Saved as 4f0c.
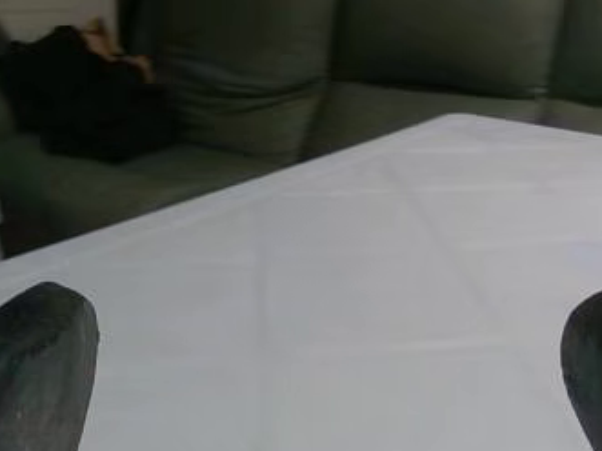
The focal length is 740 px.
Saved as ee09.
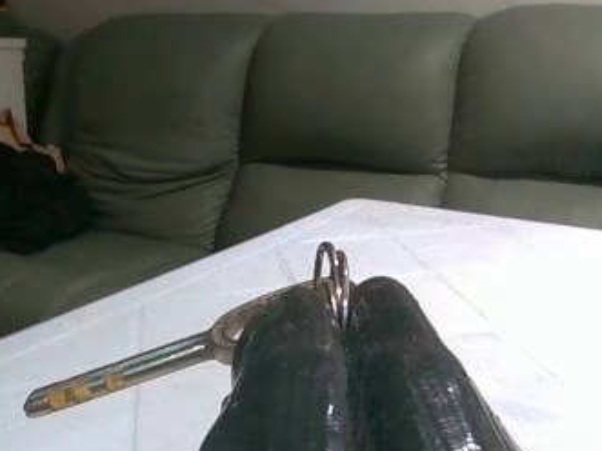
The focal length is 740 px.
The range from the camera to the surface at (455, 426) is 64 millimetres.
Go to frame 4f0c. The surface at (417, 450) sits 256 millimetres from the camera.
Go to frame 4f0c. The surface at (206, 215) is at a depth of 476 millimetres.
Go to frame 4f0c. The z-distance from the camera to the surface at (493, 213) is 504 millimetres.
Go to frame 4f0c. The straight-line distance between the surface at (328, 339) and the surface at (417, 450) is 83 millimetres.
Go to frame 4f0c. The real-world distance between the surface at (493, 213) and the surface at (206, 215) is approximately 192 millimetres.
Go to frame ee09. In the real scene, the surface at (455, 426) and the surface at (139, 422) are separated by 291 millimetres, point to point.
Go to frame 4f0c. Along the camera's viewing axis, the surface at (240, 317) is 344 millimetres out.
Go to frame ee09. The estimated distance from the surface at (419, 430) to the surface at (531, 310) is 453 millimetres.
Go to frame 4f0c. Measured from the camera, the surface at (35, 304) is 88 millimetres away.
